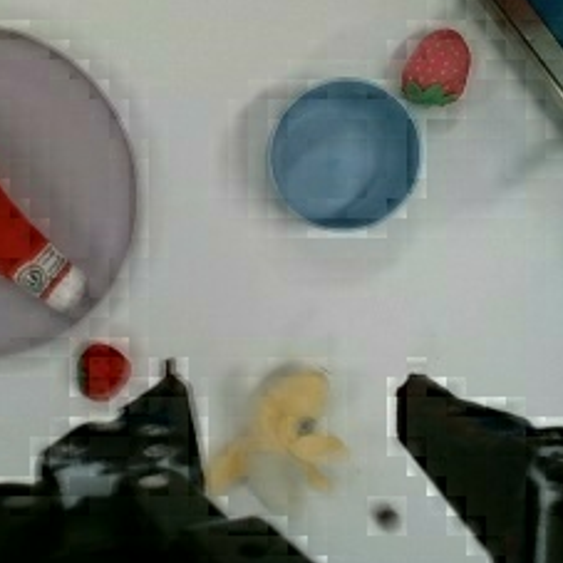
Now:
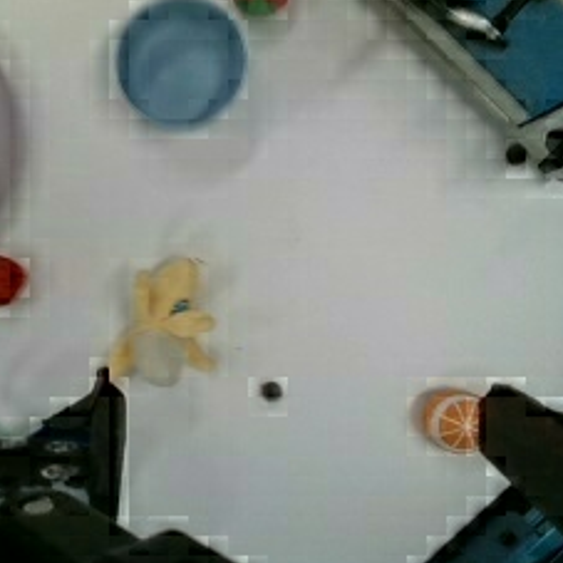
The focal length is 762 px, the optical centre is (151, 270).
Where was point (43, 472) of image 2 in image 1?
on the gripper
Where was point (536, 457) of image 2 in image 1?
on the gripper
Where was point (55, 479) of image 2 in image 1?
on the gripper
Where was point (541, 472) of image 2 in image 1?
on the gripper
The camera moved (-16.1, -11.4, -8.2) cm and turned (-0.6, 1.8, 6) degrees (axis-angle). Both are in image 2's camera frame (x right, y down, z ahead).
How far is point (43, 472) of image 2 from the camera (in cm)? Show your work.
Same point in image 1: it moves with the camera, so can't triangulate
Estimated depth ≈ 11.8 cm
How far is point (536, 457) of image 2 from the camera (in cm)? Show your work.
Same point in image 1: it moves with the camera, so can't triangulate
Estimated depth ≈ 14.8 cm
